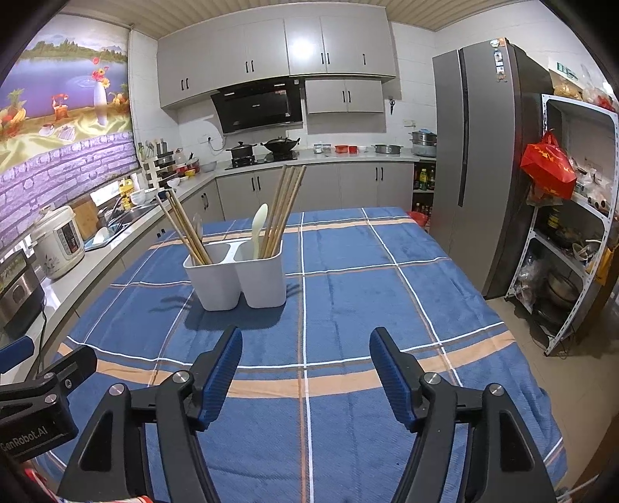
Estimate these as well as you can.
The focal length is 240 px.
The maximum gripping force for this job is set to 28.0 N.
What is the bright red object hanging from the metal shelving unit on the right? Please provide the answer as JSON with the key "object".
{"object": "bag"}

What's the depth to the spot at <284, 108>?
2.04 m

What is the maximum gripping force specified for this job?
The maximum gripping force is 28.0 N.

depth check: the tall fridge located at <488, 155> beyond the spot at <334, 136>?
no

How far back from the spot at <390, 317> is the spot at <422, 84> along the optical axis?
1.62 m

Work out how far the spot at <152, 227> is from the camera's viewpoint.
1.08 m

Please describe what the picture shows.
The picture shows a kitchen with grey cabinets, a refrigerator, metal shelving and a table covered by a blue checked cloth, on which a white two-part holder contains several utensils, with black robotic grippers in the foreground.

